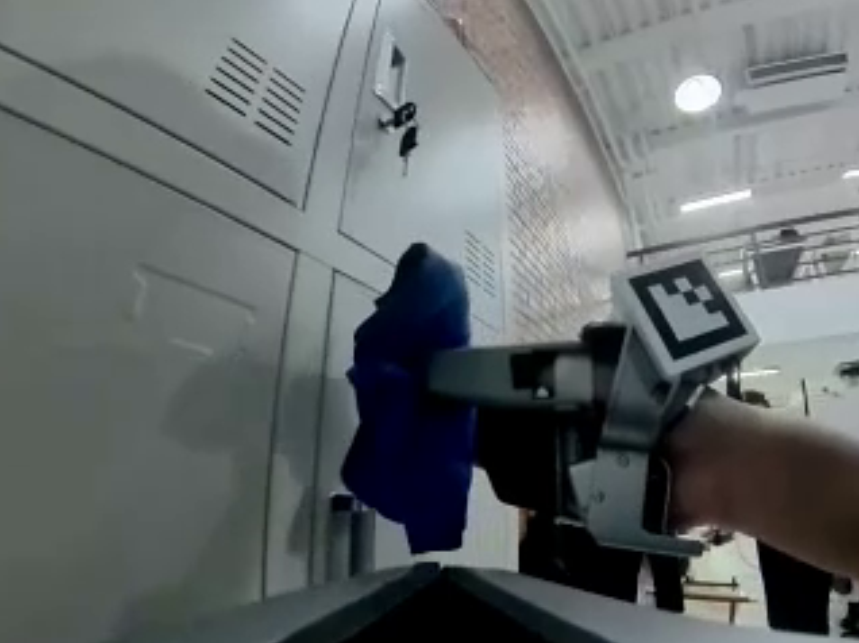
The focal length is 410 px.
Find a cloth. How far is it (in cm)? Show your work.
Pixel: (406, 466)
Opposite edges: (405, 527), (421, 244)
Size in pixels = √((421 − 405)² + (527 − 244)²) = 283 px
Actual size ≈ 15.7 cm
Depth = focal length × actual size ÷ size in pixels = 410 × 15.7 ÷ 283 = 22.7 cm
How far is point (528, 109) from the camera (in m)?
2.292
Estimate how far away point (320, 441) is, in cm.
24.0
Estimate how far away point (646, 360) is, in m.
0.188
